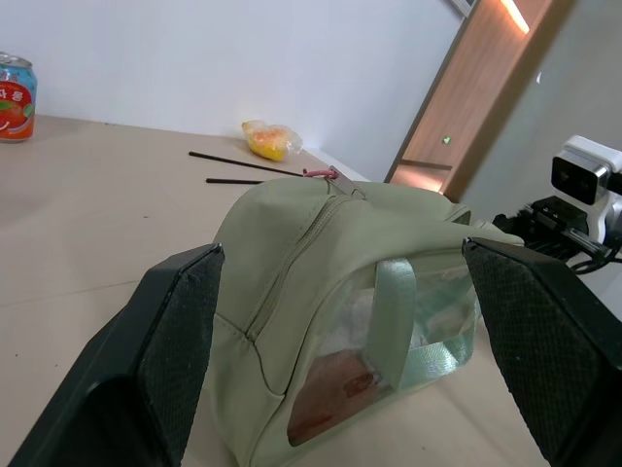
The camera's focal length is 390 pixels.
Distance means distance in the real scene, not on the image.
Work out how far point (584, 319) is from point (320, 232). Best guess: 12.9 cm.
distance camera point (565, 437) It's roughly 6.5 cm from the lens.
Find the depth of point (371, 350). 19.0 cm.
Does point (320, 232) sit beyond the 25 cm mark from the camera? No.
